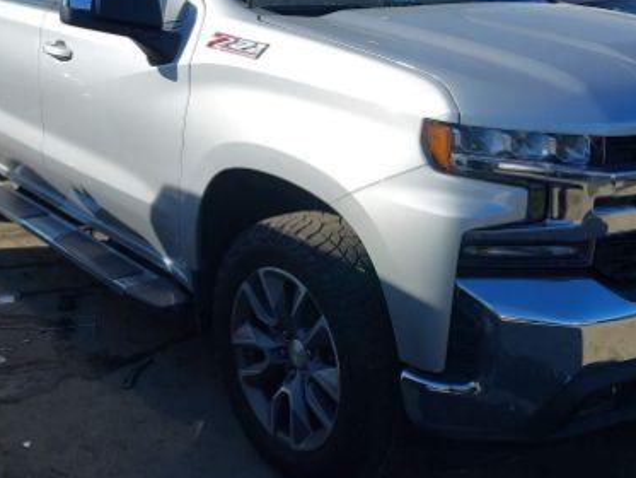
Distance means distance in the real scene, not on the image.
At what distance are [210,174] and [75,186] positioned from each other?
1.18 meters

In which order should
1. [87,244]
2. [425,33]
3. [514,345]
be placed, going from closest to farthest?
[514,345]
[425,33]
[87,244]

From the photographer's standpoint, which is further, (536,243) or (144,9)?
(144,9)

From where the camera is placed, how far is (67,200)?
414cm

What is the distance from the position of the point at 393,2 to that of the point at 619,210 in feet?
4.74

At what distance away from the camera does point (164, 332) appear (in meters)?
4.15

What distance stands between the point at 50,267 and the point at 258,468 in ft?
7.57

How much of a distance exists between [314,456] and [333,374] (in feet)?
0.97

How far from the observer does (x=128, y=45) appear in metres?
3.33

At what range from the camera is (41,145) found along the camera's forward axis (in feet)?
13.4

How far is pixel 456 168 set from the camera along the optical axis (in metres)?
2.25

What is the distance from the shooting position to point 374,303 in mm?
2481

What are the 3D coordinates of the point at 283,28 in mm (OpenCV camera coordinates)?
(-106, -653, 2775)

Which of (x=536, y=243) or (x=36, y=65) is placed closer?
(x=536, y=243)

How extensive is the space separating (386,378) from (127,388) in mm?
1505

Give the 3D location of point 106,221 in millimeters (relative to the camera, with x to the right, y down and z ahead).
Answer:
(-879, -77, 3810)

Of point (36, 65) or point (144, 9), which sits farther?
point (36, 65)

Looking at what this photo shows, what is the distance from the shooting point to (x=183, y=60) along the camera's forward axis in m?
3.05

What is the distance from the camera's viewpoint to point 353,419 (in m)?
2.58

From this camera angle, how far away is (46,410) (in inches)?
137

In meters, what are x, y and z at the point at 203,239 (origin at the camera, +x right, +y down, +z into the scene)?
(-0.40, 0.00, 3.16)

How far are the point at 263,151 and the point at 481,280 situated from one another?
825 mm

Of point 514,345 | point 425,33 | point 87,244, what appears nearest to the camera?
point 514,345
